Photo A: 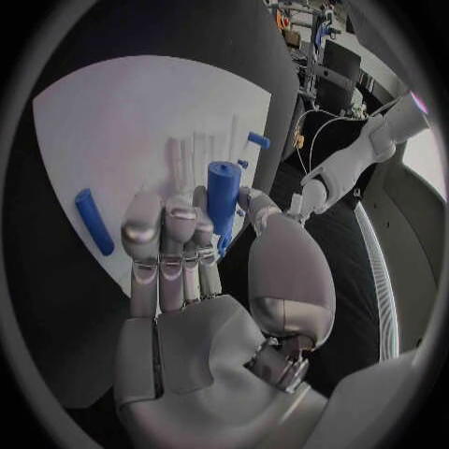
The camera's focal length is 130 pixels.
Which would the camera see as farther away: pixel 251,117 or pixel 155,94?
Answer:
pixel 251,117
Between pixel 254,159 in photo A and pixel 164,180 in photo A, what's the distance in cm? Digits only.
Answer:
25.8
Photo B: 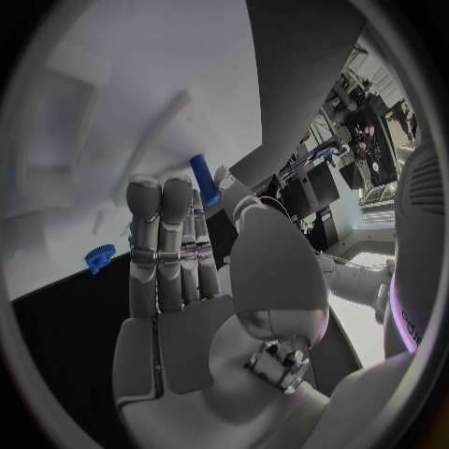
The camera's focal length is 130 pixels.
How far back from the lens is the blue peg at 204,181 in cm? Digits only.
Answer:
11.7
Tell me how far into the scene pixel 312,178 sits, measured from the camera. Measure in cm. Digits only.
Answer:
83.6
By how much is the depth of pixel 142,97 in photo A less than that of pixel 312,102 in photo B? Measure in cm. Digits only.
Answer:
5.8
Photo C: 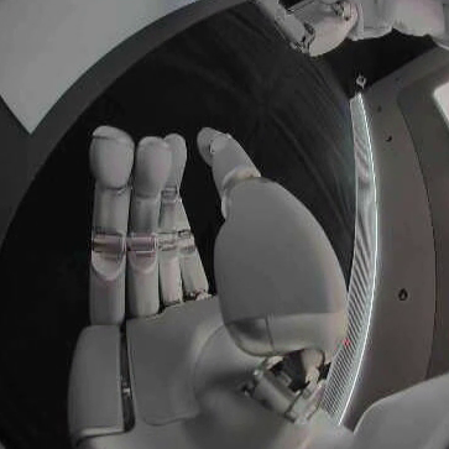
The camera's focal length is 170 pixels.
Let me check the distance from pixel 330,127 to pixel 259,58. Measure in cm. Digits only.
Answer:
94.8
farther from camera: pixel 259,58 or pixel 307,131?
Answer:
pixel 307,131
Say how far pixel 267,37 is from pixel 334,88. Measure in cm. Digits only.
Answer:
133.9
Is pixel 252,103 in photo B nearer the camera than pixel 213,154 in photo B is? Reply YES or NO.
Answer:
YES
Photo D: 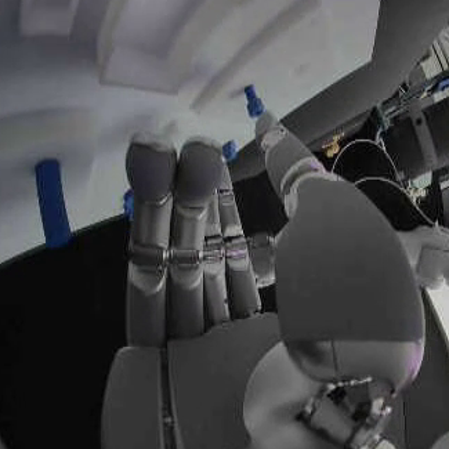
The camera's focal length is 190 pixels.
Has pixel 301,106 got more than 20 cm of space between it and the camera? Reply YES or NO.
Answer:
YES
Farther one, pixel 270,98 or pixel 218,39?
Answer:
pixel 270,98
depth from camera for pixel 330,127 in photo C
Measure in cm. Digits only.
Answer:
135.2
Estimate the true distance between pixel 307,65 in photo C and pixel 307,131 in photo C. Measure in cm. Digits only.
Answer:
81.0
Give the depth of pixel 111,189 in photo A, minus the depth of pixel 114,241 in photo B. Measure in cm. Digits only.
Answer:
-9.9
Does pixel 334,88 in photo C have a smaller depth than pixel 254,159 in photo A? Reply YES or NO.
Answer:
NO
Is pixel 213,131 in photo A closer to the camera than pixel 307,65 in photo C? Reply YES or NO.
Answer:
YES
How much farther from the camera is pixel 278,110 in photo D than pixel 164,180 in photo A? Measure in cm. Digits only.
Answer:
8.2
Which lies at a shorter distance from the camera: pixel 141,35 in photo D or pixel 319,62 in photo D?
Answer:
pixel 141,35 in photo D
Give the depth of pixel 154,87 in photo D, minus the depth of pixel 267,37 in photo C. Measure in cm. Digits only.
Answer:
-89.6
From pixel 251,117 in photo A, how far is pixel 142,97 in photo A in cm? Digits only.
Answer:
20.2
